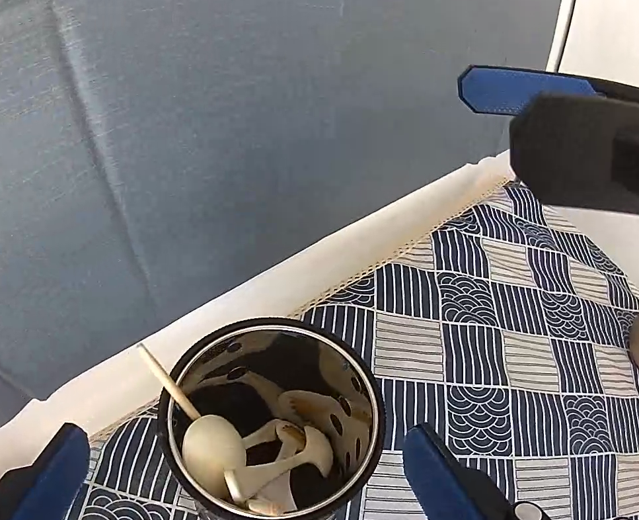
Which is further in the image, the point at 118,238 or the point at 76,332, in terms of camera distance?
the point at 76,332

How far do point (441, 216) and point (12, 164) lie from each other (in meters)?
0.501

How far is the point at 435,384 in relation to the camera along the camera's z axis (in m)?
0.368

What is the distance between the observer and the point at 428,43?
0.368 m

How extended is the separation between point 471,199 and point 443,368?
30.4 cm

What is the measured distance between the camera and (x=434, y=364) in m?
0.383

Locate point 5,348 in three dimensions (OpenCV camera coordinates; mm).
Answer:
(-236, 62, 236)

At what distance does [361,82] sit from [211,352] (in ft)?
0.881

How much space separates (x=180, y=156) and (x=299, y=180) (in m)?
0.130

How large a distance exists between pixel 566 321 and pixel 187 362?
46.2cm

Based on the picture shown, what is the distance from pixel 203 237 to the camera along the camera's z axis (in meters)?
0.329

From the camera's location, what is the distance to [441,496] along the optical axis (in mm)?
87

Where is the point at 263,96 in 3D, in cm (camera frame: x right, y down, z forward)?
(-3.6, -12.0, 27.9)

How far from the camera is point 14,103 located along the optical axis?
6.19 inches

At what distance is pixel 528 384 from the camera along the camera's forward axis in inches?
14.95

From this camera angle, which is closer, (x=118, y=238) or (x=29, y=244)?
(x=29, y=244)

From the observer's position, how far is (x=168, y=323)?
0.367m

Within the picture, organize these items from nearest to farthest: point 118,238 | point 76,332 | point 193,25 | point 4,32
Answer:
point 4,32 < point 193,25 < point 118,238 < point 76,332

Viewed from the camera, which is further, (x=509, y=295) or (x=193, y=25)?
(x=509, y=295)

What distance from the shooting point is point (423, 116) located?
0.446 metres

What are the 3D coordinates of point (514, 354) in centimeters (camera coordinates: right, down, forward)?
(21.7, 9.4, 40.1)

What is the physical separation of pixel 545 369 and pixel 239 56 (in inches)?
16.39

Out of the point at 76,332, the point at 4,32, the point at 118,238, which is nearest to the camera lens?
the point at 4,32
